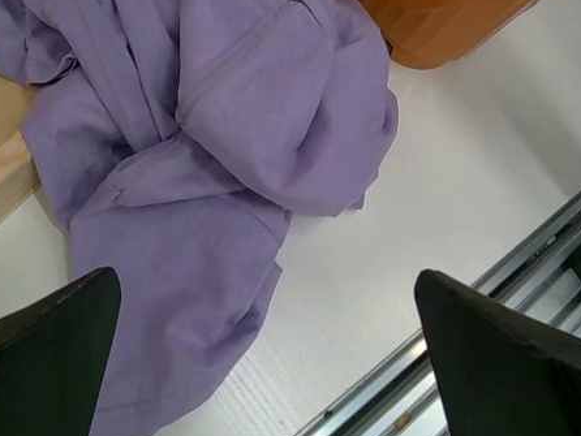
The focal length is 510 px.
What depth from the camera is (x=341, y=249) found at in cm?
40.8

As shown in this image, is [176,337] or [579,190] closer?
[176,337]

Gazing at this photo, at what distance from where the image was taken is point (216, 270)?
34.0cm

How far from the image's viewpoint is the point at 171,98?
0.33m

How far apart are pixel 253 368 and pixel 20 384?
282 millimetres

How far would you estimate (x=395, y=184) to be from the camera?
17.38 inches

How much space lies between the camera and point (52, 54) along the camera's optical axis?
334mm

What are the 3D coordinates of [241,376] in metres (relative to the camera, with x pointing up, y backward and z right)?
(-0.112, -0.355, -0.035)

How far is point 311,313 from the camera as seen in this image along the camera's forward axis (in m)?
0.39

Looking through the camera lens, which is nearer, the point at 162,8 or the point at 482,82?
the point at 162,8

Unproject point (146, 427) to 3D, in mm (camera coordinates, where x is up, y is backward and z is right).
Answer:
(-134, -321, -92)

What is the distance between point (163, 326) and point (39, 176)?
0.12m

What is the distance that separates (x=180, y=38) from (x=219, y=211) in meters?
0.12

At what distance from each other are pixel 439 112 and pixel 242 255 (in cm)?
25.2

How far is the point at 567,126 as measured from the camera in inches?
20.90

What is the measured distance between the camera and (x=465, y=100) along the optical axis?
1.623 feet

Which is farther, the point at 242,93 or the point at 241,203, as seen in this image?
the point at 241,203

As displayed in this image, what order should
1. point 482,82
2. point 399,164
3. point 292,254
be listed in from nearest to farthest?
point 292,254
point 399,164
point 482,82

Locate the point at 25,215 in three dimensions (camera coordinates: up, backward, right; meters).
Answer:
(0.002, -0.339, -0.180)

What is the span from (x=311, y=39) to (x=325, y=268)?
171 mm

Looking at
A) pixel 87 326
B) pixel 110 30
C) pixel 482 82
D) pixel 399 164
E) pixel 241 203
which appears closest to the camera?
pixel 87 326

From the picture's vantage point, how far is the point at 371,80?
356 mm

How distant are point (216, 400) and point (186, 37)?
0.790ft
